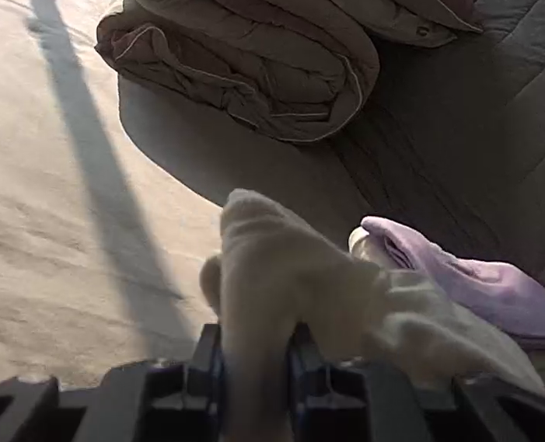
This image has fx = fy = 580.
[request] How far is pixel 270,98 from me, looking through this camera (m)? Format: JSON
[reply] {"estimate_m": 1.037}
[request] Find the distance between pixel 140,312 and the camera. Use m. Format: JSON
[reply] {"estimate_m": 0.458}
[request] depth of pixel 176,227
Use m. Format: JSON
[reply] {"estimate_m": 0.596}
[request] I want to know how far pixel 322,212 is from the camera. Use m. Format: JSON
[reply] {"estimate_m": 0.863}
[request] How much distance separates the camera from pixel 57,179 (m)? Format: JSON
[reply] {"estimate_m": 0.543}
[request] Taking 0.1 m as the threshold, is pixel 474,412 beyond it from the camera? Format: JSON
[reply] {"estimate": false}
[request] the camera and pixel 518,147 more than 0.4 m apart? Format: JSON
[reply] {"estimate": true}
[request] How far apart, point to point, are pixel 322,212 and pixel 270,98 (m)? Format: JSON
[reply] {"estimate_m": 0.282}
